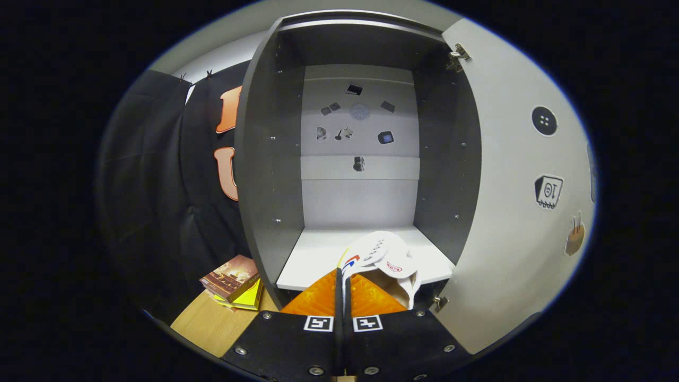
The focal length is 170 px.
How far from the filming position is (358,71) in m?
0.409

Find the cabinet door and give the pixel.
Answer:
(510, 211)

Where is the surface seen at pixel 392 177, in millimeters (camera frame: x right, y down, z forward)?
(141, -68, 491)

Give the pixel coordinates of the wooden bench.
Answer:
(212, 323)

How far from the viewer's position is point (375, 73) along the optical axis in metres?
0.411

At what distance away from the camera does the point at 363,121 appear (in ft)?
1.489

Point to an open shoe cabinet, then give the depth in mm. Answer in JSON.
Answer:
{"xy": [268, 159], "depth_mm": 251}

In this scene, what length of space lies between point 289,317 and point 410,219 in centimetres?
52.0

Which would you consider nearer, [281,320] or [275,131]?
[281,320]

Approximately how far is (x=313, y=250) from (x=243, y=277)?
34.5 centimetres

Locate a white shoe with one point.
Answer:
(382, 257)

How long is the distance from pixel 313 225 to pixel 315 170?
0.633 ft

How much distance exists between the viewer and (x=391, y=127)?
18.01 inches

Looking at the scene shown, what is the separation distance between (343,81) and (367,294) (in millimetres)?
580

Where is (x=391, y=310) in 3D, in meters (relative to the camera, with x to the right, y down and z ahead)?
(0.028, 0.078, 0.080)

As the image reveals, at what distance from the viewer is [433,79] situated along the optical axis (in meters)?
0.293

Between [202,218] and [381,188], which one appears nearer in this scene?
[381,188]

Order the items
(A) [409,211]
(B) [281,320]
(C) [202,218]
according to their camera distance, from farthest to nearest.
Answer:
(C) [202,218] → (A) [409,211] → (B) [281,320]

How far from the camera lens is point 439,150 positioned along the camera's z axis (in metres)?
0.357

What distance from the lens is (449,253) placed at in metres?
0.310

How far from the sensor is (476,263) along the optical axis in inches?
7.81
